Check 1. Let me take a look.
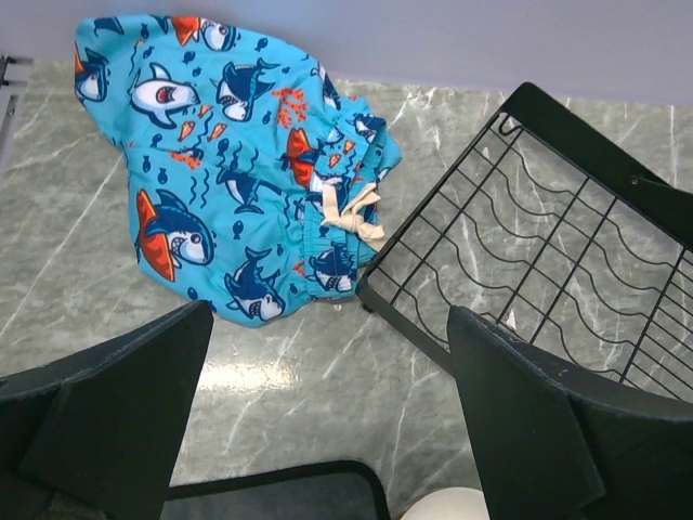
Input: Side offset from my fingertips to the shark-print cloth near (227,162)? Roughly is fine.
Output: From here, 10 cm left.
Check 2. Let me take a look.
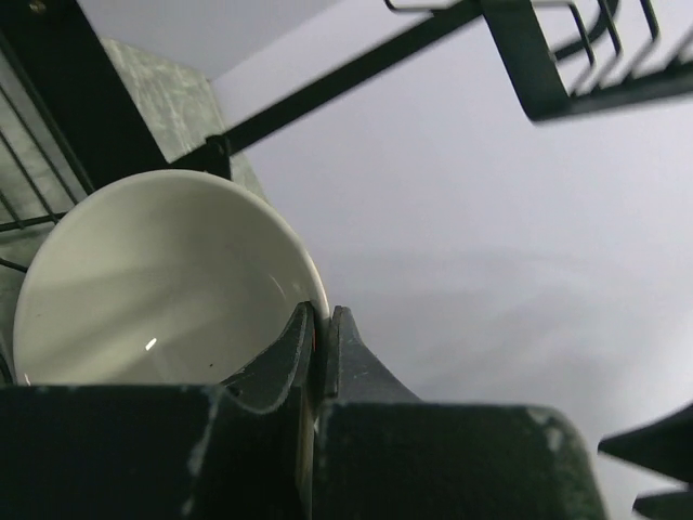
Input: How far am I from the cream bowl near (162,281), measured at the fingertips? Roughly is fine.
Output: About 6 cm from the cream bowl near (162,281).
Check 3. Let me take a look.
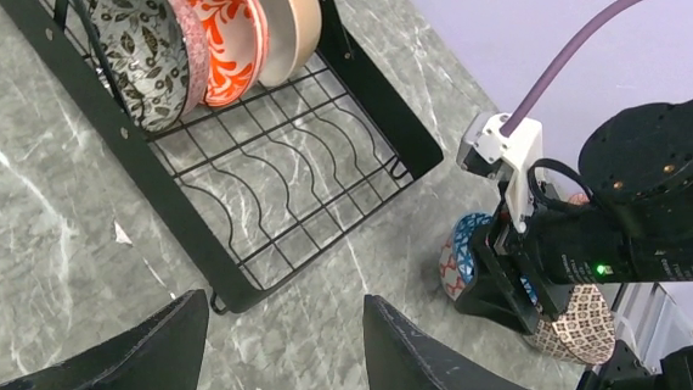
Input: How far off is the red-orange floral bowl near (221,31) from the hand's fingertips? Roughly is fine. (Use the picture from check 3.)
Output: Around 38 cm, I'd say.
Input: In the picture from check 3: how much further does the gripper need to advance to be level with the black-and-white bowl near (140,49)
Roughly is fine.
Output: Around 31 cm forward.
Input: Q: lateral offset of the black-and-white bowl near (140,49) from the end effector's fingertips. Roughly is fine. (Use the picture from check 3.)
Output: 14 cm left to line up with the black-and-white bowl near (140,49).
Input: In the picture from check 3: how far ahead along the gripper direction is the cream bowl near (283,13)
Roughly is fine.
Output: 33 cm from the fingertips.
